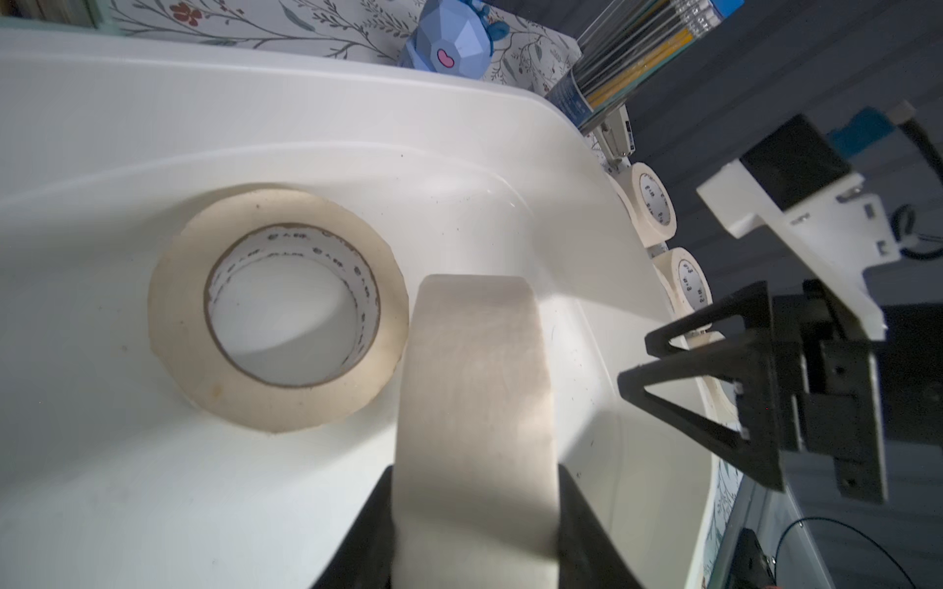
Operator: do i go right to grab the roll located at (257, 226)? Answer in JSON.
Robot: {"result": false}
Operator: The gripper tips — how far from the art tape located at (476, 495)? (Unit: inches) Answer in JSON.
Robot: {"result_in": 1.3}
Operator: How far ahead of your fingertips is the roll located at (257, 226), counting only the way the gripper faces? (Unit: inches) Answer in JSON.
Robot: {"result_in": 3.9}
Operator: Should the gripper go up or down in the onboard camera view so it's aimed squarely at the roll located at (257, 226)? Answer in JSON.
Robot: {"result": "up"}
